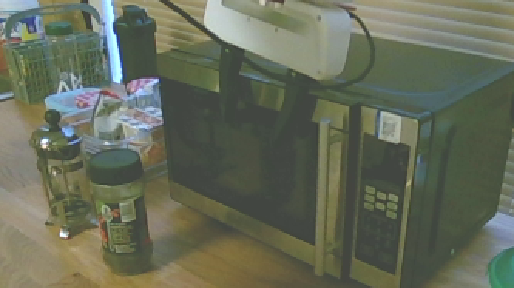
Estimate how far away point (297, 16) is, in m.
0.653
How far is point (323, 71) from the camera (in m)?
0.643
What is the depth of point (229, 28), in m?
0.722
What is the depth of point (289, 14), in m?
0.660
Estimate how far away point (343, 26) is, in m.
0.636
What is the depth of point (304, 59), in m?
0.655
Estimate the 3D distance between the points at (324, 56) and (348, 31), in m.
0.039
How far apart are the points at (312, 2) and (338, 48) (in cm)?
5.3
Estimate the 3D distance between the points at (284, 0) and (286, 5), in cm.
0.7
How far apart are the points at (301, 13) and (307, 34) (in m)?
0.023
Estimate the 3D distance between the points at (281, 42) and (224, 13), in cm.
9.7
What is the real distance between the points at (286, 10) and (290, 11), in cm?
0.7
